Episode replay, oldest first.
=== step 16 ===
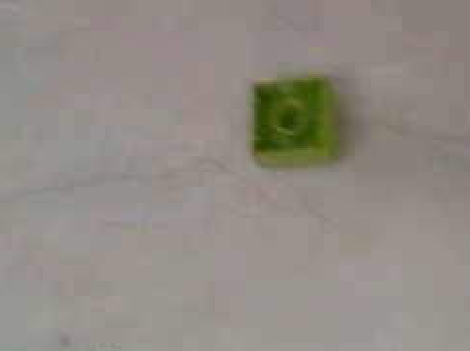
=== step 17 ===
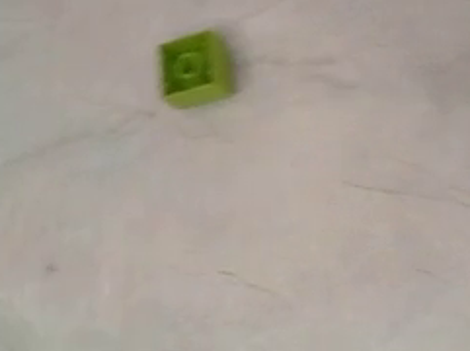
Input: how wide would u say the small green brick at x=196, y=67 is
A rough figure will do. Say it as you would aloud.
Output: Four centimetres.
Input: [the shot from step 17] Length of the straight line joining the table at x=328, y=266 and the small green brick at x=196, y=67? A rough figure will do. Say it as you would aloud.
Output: Twelve centimetres.
